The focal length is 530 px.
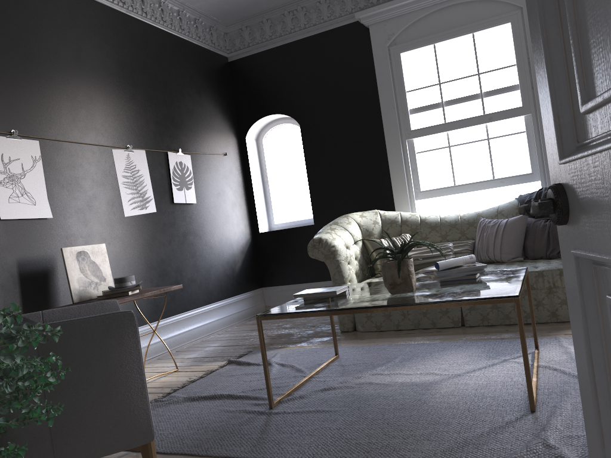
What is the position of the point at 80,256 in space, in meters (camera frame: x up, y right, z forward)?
(-0.13, -1.80, 4.23)

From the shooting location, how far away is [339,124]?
6.65 meters

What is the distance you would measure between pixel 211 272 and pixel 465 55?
150 inches

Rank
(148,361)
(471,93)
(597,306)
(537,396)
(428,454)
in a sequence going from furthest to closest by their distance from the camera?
(471,93) → (148,361) → (537,396) → (428,454) → (597,306)

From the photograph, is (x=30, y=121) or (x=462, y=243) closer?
(x=30, y=121)

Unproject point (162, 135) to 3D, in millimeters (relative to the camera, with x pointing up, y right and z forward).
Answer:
(1145, -1565, 5793)

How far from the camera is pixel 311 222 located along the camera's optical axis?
725 centimetres

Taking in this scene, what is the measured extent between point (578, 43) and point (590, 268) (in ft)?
1.25

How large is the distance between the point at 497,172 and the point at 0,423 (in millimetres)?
5423

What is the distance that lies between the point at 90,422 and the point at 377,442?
48.6 inches

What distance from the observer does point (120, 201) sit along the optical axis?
510 centimetres

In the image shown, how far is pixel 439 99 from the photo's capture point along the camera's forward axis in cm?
604

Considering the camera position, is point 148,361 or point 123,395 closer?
point 123,395

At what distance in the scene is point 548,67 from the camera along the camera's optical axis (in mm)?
941

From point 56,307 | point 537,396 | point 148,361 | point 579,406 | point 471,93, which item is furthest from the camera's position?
point 471,93

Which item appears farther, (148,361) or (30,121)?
(148,361)

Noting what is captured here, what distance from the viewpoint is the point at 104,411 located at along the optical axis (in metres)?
2.04

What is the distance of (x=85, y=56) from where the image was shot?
4.93 meters

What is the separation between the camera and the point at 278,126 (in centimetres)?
739

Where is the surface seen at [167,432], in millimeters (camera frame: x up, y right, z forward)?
(-1080, -769, 2957)

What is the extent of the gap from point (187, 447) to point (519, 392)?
68.9 inches

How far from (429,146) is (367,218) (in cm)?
126

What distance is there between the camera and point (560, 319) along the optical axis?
4191mm
